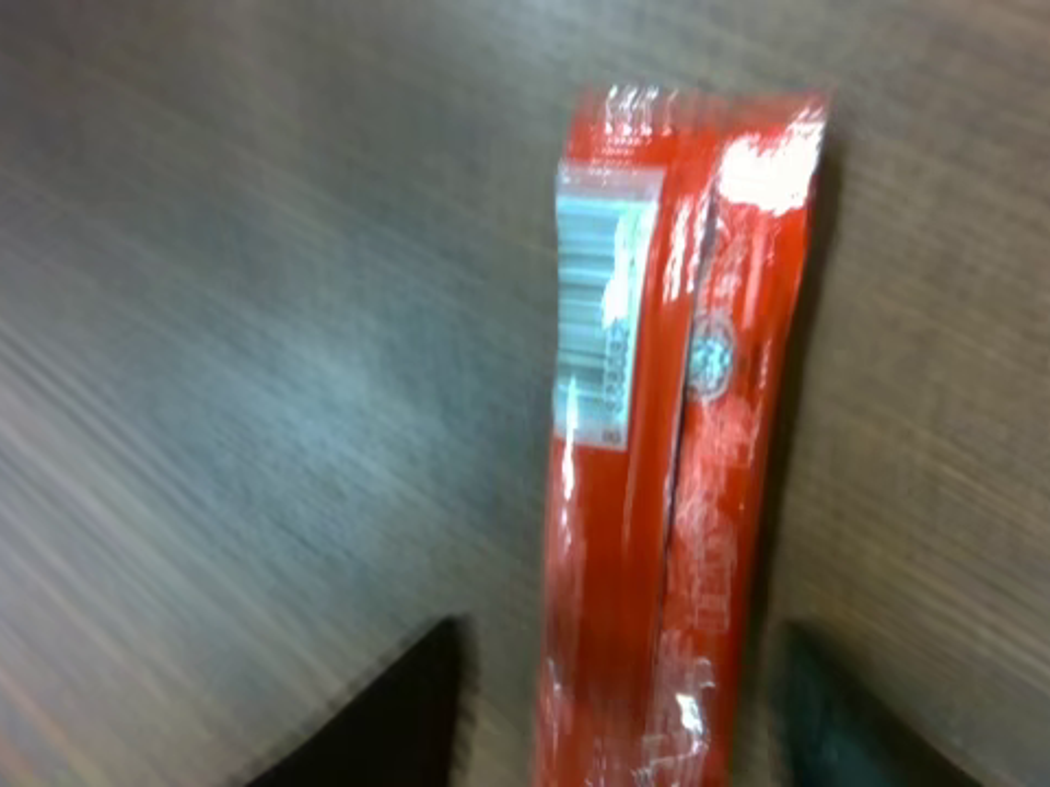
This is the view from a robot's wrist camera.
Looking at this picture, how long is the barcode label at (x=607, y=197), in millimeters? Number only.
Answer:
31
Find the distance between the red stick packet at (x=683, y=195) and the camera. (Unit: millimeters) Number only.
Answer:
75
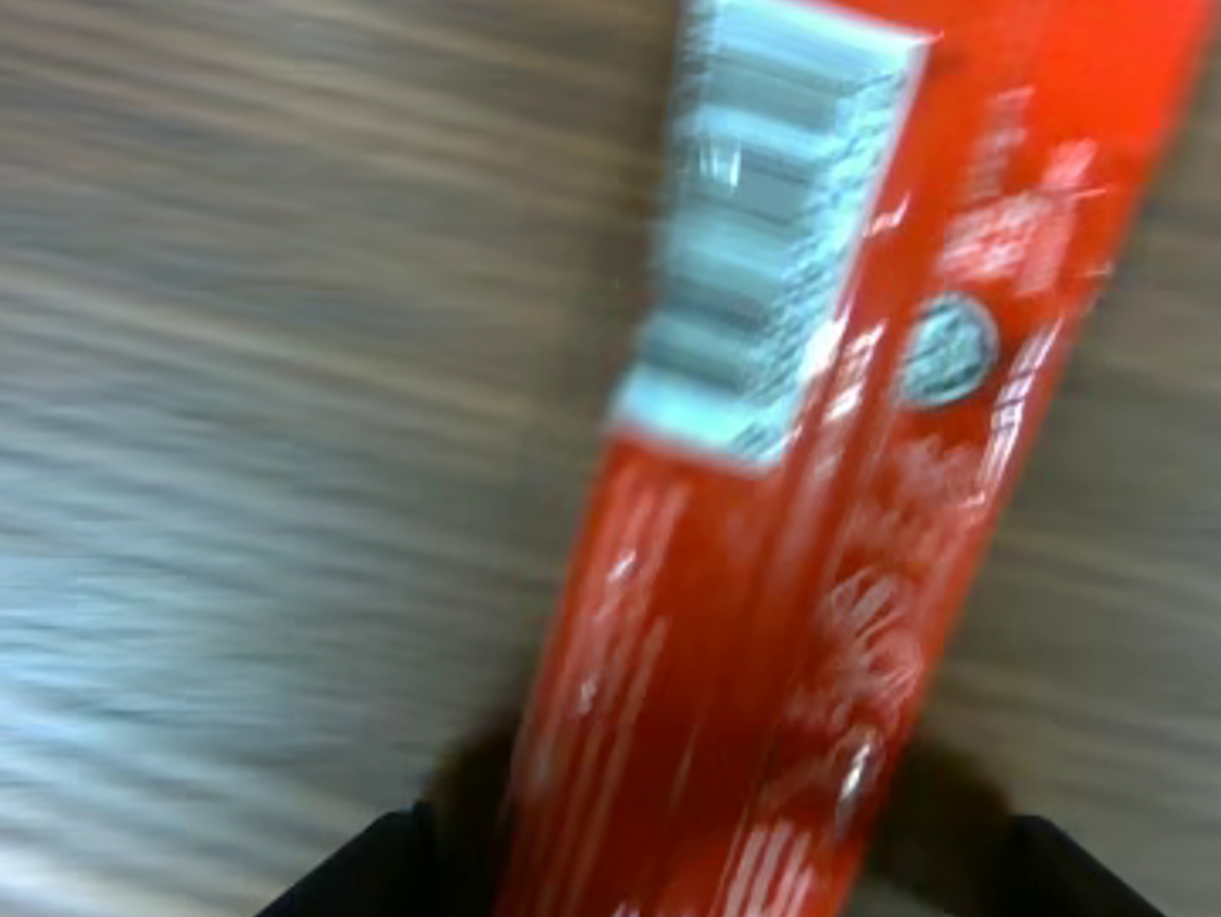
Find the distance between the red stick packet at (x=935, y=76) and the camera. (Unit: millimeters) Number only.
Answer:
75
